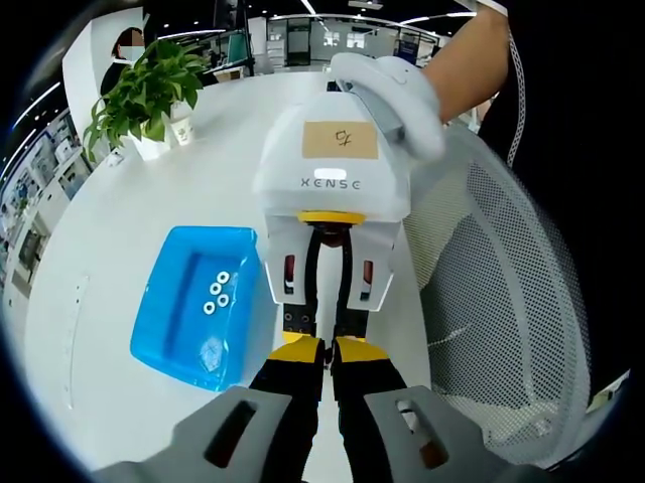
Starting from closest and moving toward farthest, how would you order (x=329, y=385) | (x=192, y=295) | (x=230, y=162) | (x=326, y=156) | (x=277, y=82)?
(x=326, y=156) < (x=329, y=385) < (x=192, y=295) < (x=230, y=162) < (x=277, y=82)

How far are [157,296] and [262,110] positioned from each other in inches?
25.59

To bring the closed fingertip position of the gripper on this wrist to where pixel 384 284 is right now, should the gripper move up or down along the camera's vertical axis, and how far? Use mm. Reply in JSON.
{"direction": "up", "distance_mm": 31}

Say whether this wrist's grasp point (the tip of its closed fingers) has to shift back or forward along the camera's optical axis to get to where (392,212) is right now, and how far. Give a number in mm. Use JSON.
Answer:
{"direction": "back", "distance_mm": 44}

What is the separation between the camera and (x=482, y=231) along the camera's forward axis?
0.22 meters

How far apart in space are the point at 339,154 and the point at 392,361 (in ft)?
0.69

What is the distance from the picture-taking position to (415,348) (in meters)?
0.20

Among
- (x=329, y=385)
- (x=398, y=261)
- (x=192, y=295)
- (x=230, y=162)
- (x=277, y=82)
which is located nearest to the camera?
(x=329, y=385)

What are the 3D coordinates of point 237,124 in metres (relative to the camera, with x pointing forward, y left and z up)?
(0.520, 0.262, 0.351)

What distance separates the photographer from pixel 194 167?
0.38m

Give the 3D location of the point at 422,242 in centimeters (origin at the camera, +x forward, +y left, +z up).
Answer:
(29.6, -14.5, 0.1)

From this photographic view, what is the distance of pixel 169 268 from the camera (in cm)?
20.8

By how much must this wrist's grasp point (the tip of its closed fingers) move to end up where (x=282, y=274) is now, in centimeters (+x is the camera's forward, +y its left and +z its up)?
(2.4, 3.3, 3.7)

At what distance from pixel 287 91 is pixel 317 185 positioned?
0.97 m

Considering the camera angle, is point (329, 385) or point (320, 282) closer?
point (329, 385)

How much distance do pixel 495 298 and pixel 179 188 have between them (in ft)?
1.75

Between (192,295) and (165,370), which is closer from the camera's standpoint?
(165,370)

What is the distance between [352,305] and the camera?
135mm

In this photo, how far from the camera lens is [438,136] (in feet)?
0.20

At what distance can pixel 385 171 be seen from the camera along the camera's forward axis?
62 millimetres

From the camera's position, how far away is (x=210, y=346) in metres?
0.18

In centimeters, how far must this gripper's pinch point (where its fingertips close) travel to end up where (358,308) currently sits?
3.1

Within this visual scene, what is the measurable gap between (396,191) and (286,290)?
0.337 ft

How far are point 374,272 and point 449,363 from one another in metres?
0.18

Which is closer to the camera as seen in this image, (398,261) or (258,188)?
(258,188)

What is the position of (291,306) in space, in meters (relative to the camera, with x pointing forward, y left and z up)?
(0.139, 0.023, -0.044)

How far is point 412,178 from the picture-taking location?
31.6 cm
